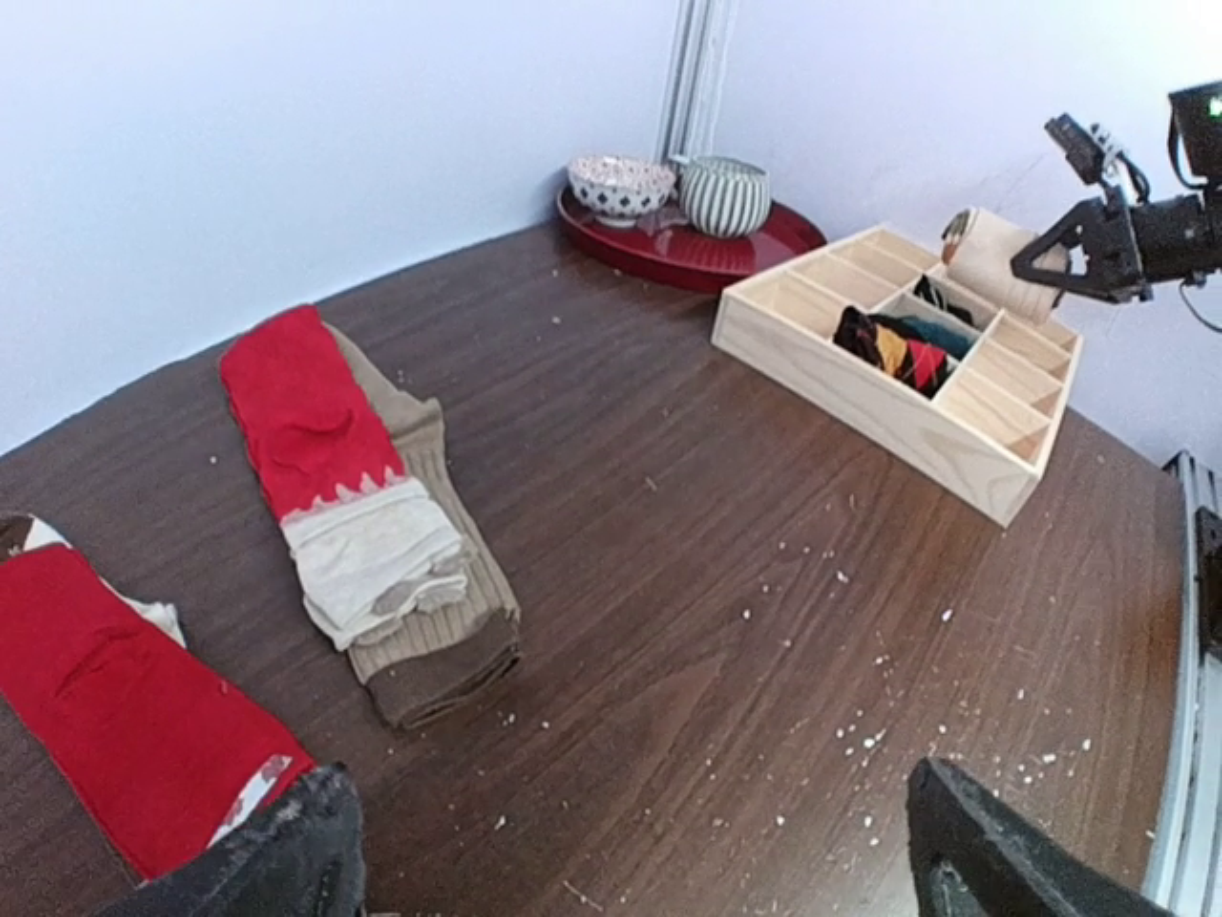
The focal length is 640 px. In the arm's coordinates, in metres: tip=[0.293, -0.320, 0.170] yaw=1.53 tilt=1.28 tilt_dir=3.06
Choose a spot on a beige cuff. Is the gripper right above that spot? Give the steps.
Beige cuff: pixel (382, 556)
Spot straight below the gripper: below the image
Error right in the image ≈ -0.103 m
Error up in the image ≈ 0.153 m
Image right, in the arm's axes = (cos(yaw), sin(yaw)) = (cos(1.53), sin(1.53)) = (0.041, 0.999)
Image up, in the arm's axes = (-sin(yaw), cos(yaw)) = (-0.999, 0.041)
Move = error right * image right + error up * image up = -0.103 * (0.041, 0.999) + 0.153 * (-0.999, 0.041) = (-0.157, -0.097) m
Goal = tip + move = (0.293, -0.320) + (-0.157, -0.097) = (0.136, -0.417) m
Length of the move = sqrt((-0.157)^2 + (-0.097)^2) = 0.185 m
Lined up (within 0.02 m)? 0.185 >= 0.02, so no
